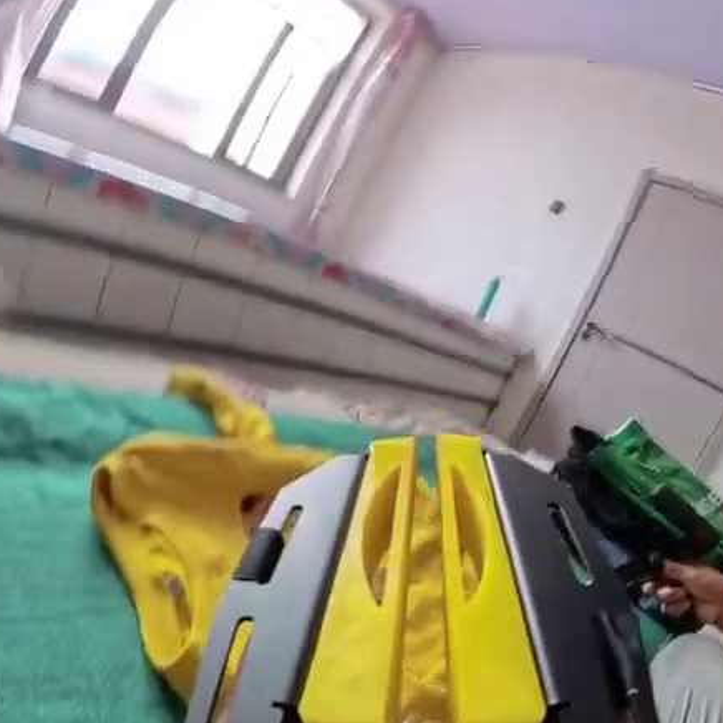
Input: From the camera, how far is the spot at (534,679)? Reply in plain English.
Output: The image puts the spot at (534,679) at a depth of 5.7 cm.
Input: How much distance separates the camera from the spot at (533,662)? Reply in plain English.
Output: Along the camera's viewing axis, the spot at (533,662) is 6.0 cm out.
Input: What is the distance between the camera and the spot at (491,675)? Reply in plain English.
Output: From where the picture was taken, the spot at (491,675) is about 5.9 cm away.
Input: Work out how far the spot at (287,640) is from the camera's viewpoint. Reply in plain English.
Output: From the viewpoint of this photo, the spot at (287,640) is 6.8 cm away.
Input: How much distance lies between the spot at (491,675) and the spot at (287,640), point to point? Reply in plain English.
Output: As the crow flies, the spot at (491,675) to the spot at (287,640) is 3.4 cm.
Input: what is distance between the spot at (534,679) and the spot at (533,662)
Reply in plain English.
Output: The vector from the spot at (534,679) to the spot at (533,662) has a length of 0.3 cm.
